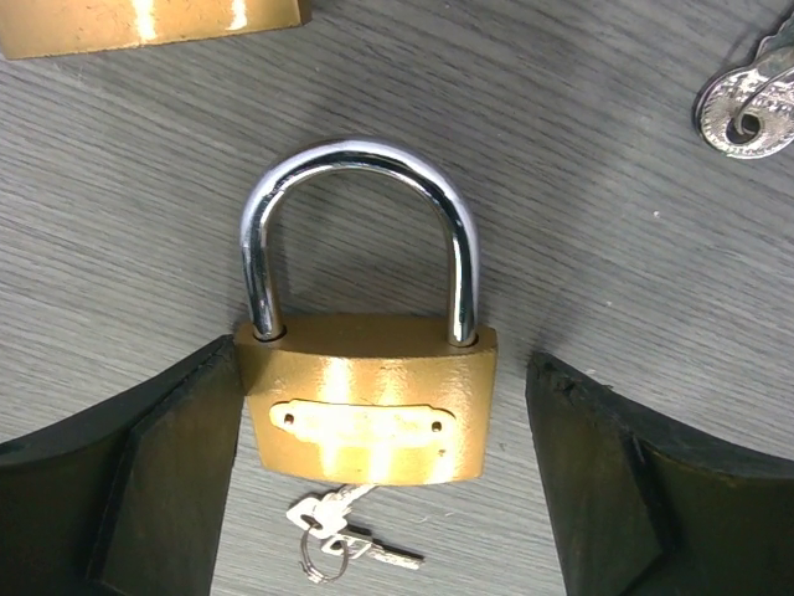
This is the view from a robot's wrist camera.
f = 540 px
In standard image pixel coordinates, would the check x(the brass padlock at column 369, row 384) < x(the keyhole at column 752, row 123) pass?

yes

Making a collage where they overlap and the real depth order is kept, which of the key at column 365, row 546 or the brass padlock goes in front?

the brass padlock

Of left or right, which half of the picture lacks the keyhole?

left

Would the brass padlock need a longer hook than the key at column 365, row 546 to pull it in to the camera?

no

Sliding a ruler held flat across the picture from its bottom edge upward, which of the brass padlock or the keyhole does the ruler reach first?

the brass padlock

